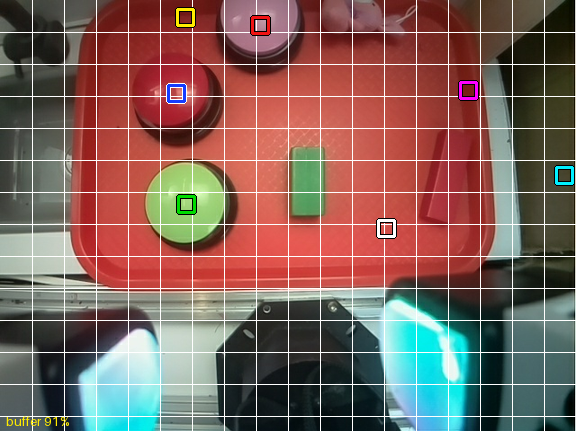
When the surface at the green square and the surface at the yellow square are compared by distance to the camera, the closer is the surface at the green square.
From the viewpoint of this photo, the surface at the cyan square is 25.1 centimeters away.
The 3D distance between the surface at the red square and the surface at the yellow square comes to 9.2 centimeters.
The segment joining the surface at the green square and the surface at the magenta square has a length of 30.2 centimeters.
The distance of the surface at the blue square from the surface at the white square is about 23.1 centimeters.
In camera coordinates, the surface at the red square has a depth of 26.2 centimeters.
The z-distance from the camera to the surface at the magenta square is 29.0 centimeters.
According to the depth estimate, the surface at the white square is 28.8 centimeters from the camera.
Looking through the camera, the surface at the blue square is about 25.4 centimeters away.
